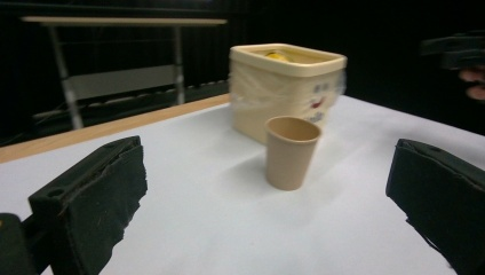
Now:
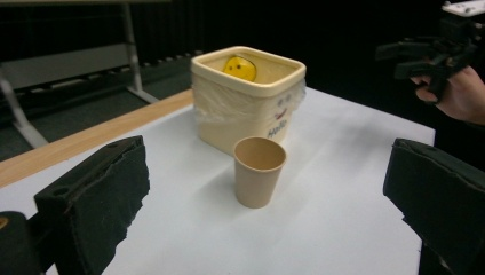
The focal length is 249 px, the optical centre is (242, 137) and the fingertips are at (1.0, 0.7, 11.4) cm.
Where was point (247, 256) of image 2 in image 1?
[274, 231]
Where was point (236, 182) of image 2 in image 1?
[266, 166]
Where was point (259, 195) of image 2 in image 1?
[290, 172]
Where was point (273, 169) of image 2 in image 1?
[307, 141]
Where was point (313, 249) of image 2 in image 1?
[348, 234]
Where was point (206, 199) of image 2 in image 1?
[234, 178]
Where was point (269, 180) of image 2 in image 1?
[302, 154]
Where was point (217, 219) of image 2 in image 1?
[244, 195]
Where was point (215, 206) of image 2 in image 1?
[243, 184]
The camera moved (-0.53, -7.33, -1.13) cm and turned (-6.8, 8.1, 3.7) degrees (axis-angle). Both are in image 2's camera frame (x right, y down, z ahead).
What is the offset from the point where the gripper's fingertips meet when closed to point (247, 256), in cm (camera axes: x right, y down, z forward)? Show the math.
Match in image 1: (274, 231)
Lens distortion: small
Corrected for the turn = (274, 231) rotated by (6.8, -8.1, -3.7) degrees = (243, 197)
Shift in y = 197 - 256 = -59 px
Pixels from centre = 197 - 137 = 60 px
Depth = (focal length * move down - pixels from centre * move ahead) / shift = (249 * (-7.33) - 60 * (-1.13)) / (-59) = (-1825.17 - (-67.8)) / (-59) = -1757.37 / (-59) = 29.8 cm
Right of the camera = (x - centre x) * depth / focal length = (247 - 242) * 29.8 / 249 = 0.6 cm
Down from the camera = (y - centre y) * depth / focal length = (256 - 137) * 29.8 / 249 = 14.2 cm
Offset = (right, down, depth) - fingertips = (0.6, 14.2, 29.8) - (1.0, 0.7, 11.4) = (-0.4, 13.5, 18.4) cm
Between the fingers? no
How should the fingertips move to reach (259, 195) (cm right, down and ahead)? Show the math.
Match in image 1: (290, 172)
Lens distortion: small
Corrected for the turn = (290, 172) rotated by (6.8, -8.1, -3.7) degrees = (255, 140)
Shift in y = 140 - 195 = -55 px
Pixels from centre = 140 - 137 = 3 px
Depth = (focal length * move down - pixels from centre * move ahead) / shift = (249 * (-7.33) - 3 * (-1.13)) / (-55) = (-1825.17 - (-3.39)) / (-55) = -1821.78 / (-55) = 33.1 cm
Right of the camera = (x - centre x) * depth / focal length = (259 - 242) * 33.1 / 249 = 2.3 cm
Down from the camera = (y - centre y) * depth / focal length = (195 - 137) * 33.1 / 249 = 7.7 cm
Offset = (right, down, depth) - fingertips = (2.3, 7.7, 33.1) - (1.0, 0.7, 11.4) = (1.3, 7.0, 21.7) cm
Between the fingers? no
